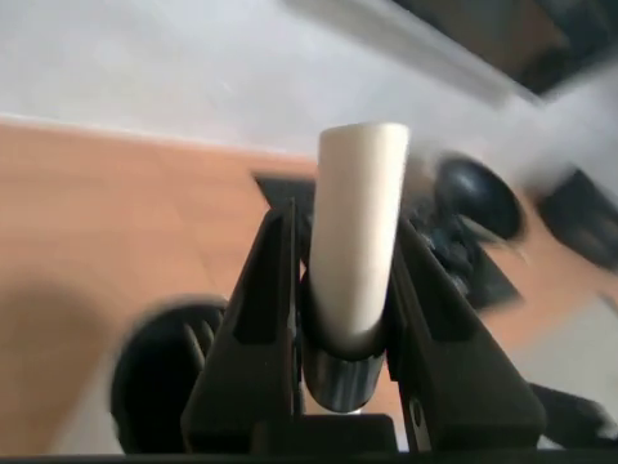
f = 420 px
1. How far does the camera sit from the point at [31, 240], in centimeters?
Approximately 47.6 cm.
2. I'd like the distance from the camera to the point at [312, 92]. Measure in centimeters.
75.2 cm.
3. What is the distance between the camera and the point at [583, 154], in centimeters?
I'd say 154.9 cm.
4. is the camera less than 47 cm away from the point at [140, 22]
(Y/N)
N
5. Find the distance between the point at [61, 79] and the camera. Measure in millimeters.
Approximately 604 mm.
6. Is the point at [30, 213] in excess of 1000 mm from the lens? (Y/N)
N
